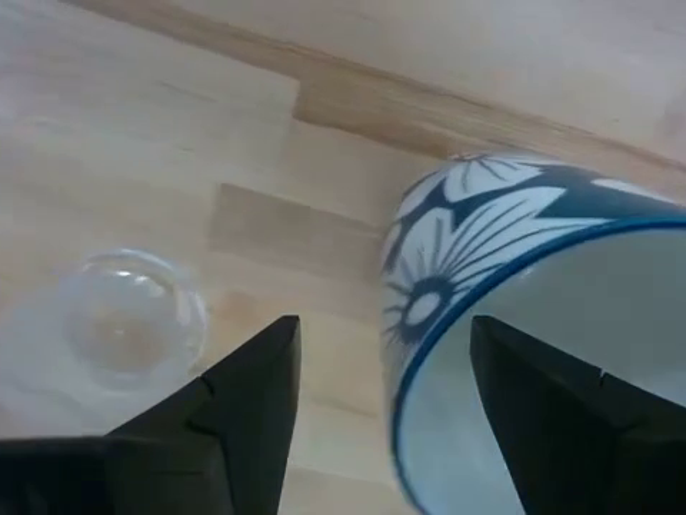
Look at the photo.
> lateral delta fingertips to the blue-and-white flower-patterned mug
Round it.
Right: 0.02 meters
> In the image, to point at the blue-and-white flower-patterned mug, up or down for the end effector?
Up
